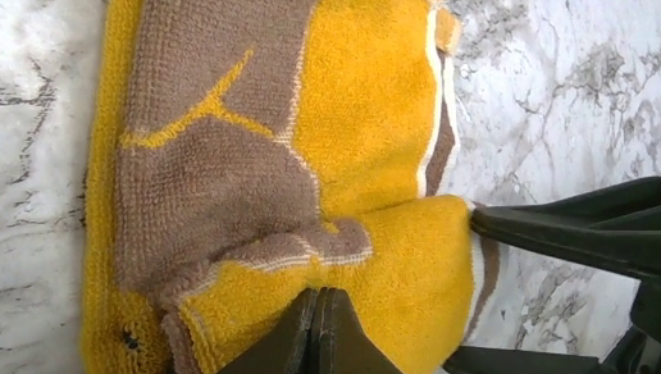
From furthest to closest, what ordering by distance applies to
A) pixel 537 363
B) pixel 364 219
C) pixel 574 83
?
pixel 574 83 > pixel 537 363 > pixel 364 219

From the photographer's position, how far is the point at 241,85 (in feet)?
0.483

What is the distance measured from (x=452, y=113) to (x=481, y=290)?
85 millimetres

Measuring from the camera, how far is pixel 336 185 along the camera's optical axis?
6.62 inches

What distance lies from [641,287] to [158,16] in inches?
7.72

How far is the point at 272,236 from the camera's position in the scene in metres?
0.145

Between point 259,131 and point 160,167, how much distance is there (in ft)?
0.096

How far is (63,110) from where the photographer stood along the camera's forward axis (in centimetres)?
13.2

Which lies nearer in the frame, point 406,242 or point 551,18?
point 406,242

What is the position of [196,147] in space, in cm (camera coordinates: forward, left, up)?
(13.8, 3.3, 0.9)

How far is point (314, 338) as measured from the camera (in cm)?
10.4

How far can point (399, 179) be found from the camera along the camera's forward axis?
190 millimetres

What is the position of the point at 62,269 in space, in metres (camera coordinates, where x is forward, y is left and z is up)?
(0.130, 0.063, -0.019)

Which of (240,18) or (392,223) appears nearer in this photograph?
(240,18)

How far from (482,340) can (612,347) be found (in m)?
0.197

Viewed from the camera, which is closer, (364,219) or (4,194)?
(4,194)

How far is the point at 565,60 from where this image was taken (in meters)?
0.339

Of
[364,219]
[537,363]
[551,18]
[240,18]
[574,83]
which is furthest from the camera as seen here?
[574,83]

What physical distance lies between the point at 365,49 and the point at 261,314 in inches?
3.63

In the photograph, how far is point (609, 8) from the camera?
397mm

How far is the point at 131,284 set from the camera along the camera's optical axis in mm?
128

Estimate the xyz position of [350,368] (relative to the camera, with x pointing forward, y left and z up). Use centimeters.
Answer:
(8.7, -0.3, -2.9)

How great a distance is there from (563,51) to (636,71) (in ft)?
0.473
